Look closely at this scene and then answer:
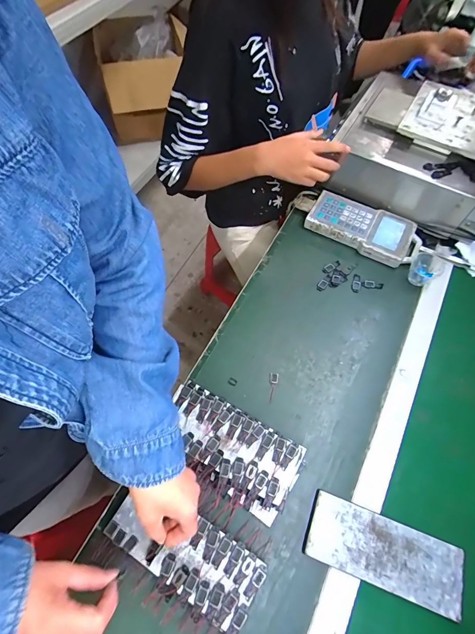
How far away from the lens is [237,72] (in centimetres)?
60.8

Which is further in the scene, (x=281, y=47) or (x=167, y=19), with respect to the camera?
(x=167, y=19)

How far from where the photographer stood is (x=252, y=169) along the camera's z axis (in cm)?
64.7

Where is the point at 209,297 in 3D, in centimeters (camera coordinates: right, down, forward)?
(-11.9, -8.3, 140.9)

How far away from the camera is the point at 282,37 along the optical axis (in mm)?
606

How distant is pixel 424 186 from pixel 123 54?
130.0 centimetres

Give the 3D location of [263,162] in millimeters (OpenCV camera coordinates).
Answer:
(50, -292, 628)

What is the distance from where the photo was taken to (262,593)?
0.42m

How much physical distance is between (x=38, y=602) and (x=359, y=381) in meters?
0.49

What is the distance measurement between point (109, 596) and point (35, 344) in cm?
30.8

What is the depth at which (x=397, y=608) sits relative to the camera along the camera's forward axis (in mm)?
418

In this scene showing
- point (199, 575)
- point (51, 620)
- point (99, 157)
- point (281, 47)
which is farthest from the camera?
point (281, 47)

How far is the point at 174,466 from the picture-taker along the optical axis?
0.38 metres

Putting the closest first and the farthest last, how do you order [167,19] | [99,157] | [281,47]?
[99,157], [281,47], [167,19]

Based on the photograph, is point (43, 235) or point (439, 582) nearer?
point (43, 235)

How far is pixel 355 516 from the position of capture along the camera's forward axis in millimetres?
457

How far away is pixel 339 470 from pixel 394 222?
48.5 centimetres

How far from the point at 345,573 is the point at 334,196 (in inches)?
25.32

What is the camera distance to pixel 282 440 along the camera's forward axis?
1.531 feet

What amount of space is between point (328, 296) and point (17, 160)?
534 millimetres

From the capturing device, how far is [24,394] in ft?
0.66

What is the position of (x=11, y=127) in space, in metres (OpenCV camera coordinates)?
(-0.114, -0.095, 0.167)

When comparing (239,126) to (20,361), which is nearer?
(20,361)
